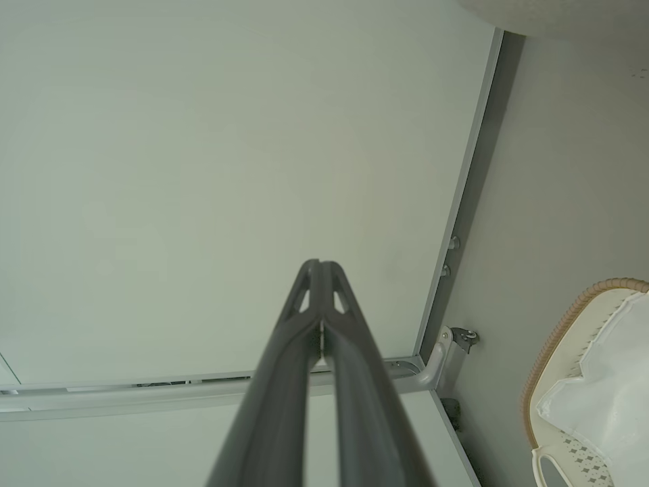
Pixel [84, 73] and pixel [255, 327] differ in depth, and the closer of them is pixel [84, 73].
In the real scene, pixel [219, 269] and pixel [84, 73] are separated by 46.6 centimeters, point to point.
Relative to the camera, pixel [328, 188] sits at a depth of 72.6 centimeters.
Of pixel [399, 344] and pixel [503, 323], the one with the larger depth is pixel [399, 344].
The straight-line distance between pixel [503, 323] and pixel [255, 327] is 60.4 centimeters.
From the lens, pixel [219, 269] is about 78.9 centimeters away.
